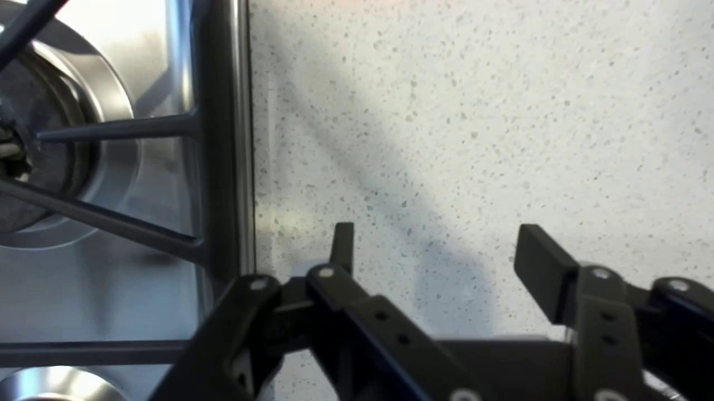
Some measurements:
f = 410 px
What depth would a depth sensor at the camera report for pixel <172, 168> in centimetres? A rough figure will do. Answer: 27
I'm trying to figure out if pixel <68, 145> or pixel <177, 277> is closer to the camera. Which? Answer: pixel <68, 145>
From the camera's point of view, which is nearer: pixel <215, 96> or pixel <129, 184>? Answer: pixel <215, 96>
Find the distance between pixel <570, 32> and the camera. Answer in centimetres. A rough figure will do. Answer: 25
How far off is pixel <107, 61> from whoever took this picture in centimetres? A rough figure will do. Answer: 24
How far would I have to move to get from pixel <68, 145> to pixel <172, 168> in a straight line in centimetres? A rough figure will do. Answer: 6
